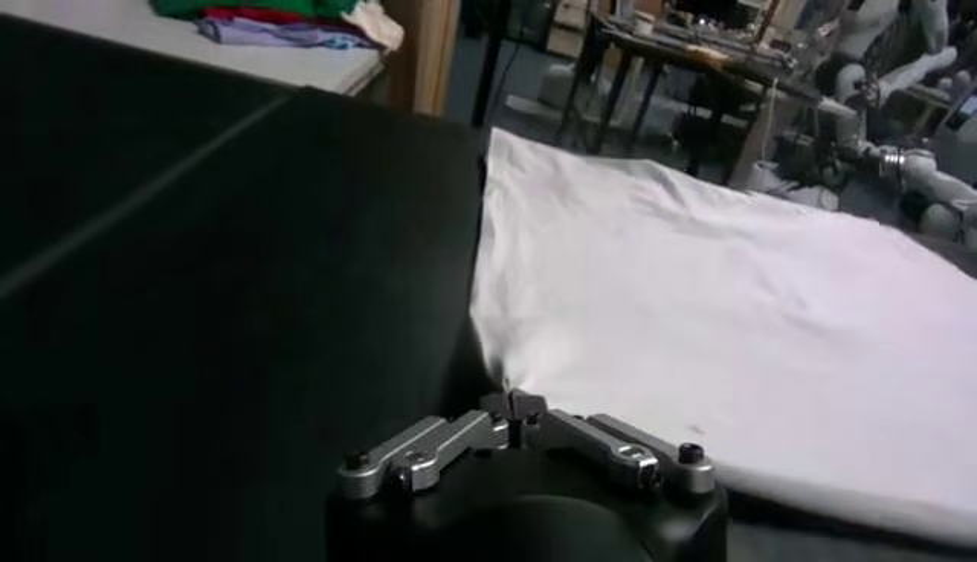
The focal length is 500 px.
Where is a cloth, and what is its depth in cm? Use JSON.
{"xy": [238, 29], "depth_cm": 68.9}
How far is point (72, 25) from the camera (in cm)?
60.8
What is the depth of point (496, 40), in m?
1.348
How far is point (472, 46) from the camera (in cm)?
488.3
